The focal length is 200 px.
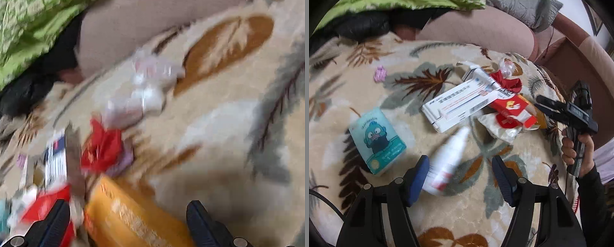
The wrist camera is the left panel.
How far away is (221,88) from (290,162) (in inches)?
3.71

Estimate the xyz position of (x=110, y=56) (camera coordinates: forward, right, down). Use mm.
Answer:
(407, -87, -148)

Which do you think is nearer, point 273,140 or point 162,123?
point 273,140

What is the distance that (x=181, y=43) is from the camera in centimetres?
27.2

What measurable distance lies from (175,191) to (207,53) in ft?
0.54

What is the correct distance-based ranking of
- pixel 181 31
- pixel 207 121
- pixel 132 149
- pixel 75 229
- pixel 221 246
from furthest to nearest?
pixel 181 31 → pixel 132 149 → pixel 207 121 → pixel 75 229 → pixel 221 246

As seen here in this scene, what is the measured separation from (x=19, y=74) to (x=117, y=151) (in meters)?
0.46

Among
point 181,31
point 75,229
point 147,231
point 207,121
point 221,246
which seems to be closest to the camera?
point 221,246

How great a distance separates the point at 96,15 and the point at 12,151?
415 millimetres

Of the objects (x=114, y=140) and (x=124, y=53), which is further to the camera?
(x=124, y=53)

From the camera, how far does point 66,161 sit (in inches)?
7.40

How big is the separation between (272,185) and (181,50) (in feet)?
0.69

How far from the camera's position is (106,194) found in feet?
0.44

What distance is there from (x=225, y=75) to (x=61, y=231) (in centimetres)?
18.6

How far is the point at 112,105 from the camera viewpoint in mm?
186

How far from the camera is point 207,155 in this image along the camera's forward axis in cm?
14.1

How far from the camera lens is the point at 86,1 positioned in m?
0.34

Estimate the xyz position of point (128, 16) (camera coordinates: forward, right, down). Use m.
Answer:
(0.346, -0.040, -0.213)

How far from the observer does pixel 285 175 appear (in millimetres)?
98

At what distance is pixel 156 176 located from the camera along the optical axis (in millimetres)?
154

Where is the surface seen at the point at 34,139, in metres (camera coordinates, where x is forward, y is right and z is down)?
(0.399, -0.274, 0.030)

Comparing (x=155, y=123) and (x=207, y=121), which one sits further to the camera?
(x=155, y=123)

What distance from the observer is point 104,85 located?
0.33 metres
